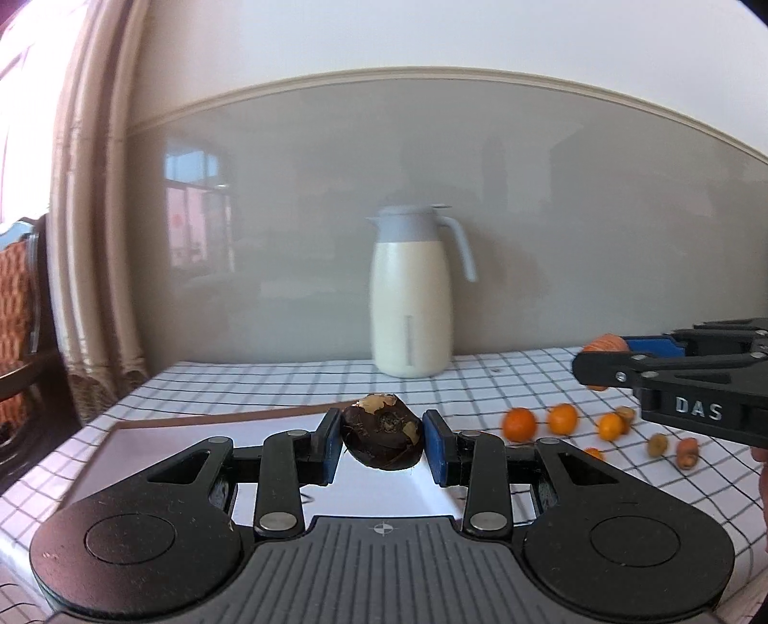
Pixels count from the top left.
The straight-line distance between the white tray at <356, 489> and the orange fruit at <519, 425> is 19 cm.
